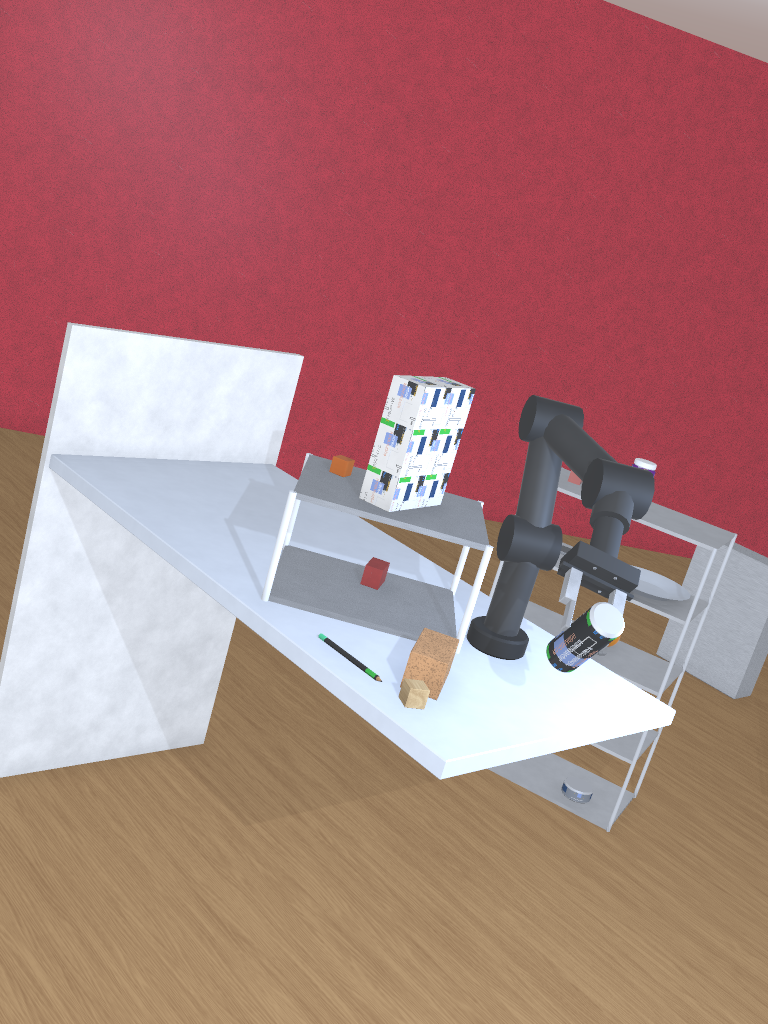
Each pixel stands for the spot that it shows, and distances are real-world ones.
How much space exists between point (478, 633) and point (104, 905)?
95.2 centimetres

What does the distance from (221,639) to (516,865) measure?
910 millimetres

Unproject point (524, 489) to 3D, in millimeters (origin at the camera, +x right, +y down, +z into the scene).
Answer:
(233, -37, 1841)

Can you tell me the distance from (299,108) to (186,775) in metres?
3.208

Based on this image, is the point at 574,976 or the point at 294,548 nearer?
the point at 294,548

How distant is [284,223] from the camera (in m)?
4.965

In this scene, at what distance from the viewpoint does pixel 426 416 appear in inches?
70.09

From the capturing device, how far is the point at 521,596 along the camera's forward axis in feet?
6.041

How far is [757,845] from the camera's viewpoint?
3.152 meters

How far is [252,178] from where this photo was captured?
4863 millimetres

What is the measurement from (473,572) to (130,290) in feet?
6.412

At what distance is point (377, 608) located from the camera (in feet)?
6.190

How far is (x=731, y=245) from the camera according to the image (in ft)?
18.352

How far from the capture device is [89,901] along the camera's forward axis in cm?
216.0

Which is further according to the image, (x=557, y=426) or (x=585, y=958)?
(x=585, y=958)

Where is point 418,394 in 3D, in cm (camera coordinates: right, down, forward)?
(5.5, -18.6, 175.1)

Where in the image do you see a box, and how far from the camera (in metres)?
[416, 442], 1.786 metres

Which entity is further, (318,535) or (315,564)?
(318,535)
